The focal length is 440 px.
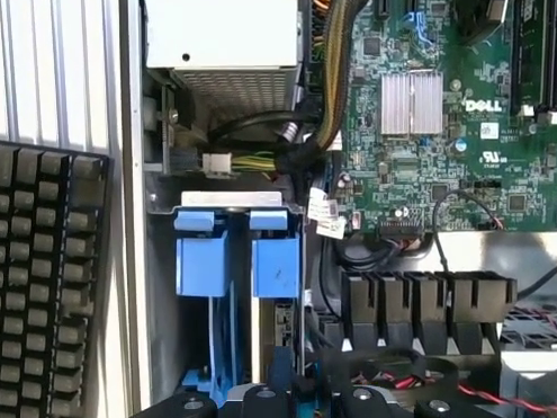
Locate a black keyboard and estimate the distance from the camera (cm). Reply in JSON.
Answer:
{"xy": [7, 310], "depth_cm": 33.1}

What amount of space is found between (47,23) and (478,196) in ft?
1.19

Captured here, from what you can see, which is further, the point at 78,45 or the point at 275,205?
the point at 78,45

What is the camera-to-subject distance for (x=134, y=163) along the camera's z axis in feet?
0.60

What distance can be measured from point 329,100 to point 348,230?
11.4 cm

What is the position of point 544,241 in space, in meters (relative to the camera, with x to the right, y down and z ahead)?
(0.209, 0.026, 0.348)

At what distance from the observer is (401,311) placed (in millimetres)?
262

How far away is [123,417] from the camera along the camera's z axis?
366 millimetres

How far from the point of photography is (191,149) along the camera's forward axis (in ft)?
0.69

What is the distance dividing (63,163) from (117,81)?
0.265ft

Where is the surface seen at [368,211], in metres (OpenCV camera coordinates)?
(0.068, 0.002, 0.334)

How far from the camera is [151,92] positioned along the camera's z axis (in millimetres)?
194

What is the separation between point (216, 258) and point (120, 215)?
7.30 inches

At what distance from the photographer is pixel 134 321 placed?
7.24 inches

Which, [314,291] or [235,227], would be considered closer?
[235,227]

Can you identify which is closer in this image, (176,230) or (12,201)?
(176,230)

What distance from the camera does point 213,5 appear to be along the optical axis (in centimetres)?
18.2

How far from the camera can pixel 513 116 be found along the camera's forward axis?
0.33m
